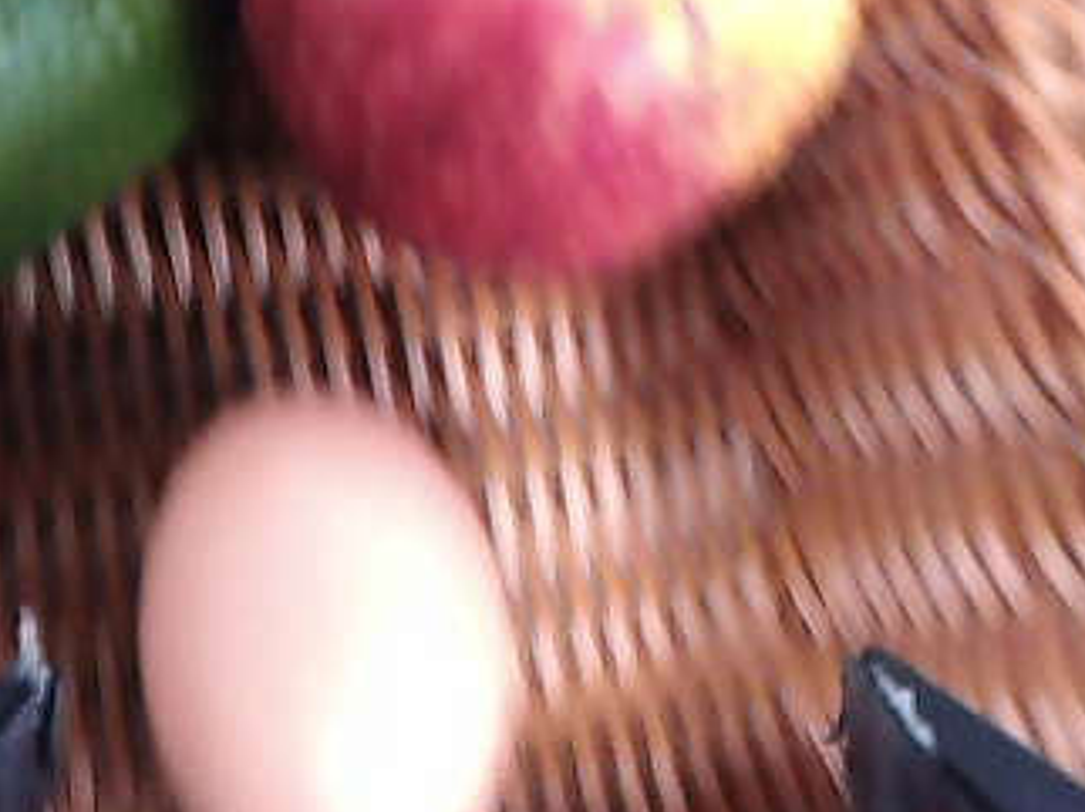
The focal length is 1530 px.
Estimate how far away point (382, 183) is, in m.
0.17
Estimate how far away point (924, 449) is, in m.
0.19
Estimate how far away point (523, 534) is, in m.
0.21
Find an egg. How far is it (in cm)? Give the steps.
Position in the image: (331, 672)
Endpoints: (147, 686), (514, 640)
Span in pixels = sqrt((514 - 147)^2 + (686 - 640)^2) = 370 px
Real span ≈ 4.4 cm
Distance = focal length * real span / span in pixels = 1530 * 4.4 / 370 = 18.2 cm
